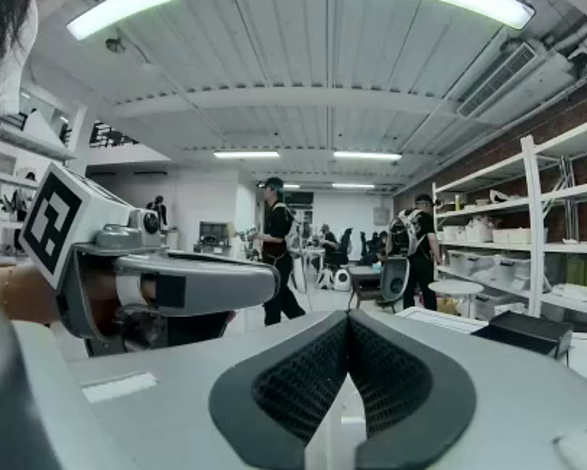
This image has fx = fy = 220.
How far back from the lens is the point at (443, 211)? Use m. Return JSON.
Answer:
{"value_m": 2.9}
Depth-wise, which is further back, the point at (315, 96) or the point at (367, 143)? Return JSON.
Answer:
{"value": "point at (367, 143)"}
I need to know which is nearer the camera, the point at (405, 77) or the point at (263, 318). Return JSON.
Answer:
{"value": "point at (405, 77)"}
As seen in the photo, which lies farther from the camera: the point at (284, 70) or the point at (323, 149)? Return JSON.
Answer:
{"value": "point at (323, 149)"}
